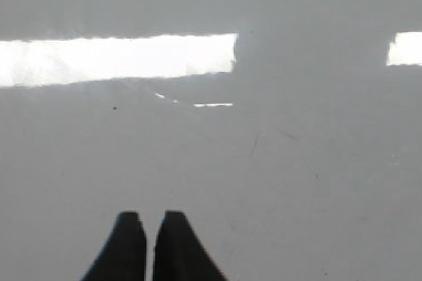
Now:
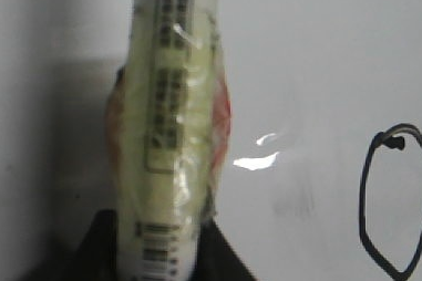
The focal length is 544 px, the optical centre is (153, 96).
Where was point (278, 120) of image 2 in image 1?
out of view
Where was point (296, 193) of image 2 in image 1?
out of view
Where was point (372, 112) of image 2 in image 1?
out of view
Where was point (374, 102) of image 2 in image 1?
out of view
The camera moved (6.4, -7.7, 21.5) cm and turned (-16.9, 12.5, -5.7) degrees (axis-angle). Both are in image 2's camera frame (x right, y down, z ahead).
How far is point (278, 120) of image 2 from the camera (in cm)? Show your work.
In image 1: out of view, so can't triangulate
Depth by eye ≈ 15.2 cm
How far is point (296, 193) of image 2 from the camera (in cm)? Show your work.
In image 1: out of view, so can't triangulate
Depth by eye ≈ 15.4 cm
